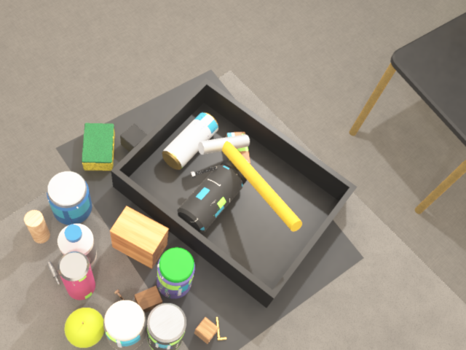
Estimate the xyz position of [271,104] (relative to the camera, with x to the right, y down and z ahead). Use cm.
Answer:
(14.7, -27.1, 223.6)

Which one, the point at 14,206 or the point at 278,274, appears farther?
the point at 14,206

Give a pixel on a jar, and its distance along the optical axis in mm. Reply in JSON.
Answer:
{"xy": [212, 196], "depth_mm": 1145}

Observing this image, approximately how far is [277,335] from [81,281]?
386mm

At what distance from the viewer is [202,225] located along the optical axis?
1.130 meters

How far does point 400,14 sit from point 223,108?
1.566 m

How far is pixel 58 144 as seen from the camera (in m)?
2.041

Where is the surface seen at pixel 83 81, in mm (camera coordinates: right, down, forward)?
(-560, -350, 2172)

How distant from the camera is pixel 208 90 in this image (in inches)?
50.06

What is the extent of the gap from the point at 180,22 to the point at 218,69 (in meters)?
0.272

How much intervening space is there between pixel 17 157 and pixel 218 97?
1.025 metres

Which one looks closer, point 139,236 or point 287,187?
point 139,236

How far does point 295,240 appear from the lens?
3.941 feet

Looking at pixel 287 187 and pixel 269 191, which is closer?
pixel 269 191

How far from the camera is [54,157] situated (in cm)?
201.8

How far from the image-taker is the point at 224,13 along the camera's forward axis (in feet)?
7.905

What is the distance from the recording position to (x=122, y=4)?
235.9 cm

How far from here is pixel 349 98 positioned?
2.300 metres
